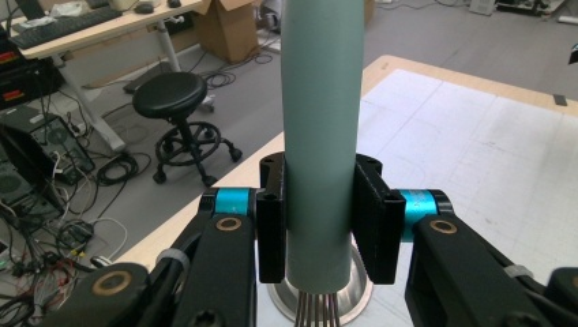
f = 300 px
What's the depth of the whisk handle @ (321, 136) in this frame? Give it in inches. The depth is 3.4 in.
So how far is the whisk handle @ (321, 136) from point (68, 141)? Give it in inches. Around 66.2 in, point to point.
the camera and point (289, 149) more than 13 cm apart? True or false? False.
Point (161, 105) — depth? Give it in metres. Looks like 1.151 m.
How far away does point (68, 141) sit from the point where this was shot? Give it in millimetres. Around 1393 mm.
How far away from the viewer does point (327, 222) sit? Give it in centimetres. The camera is 9.5 cm from point (327, 222).
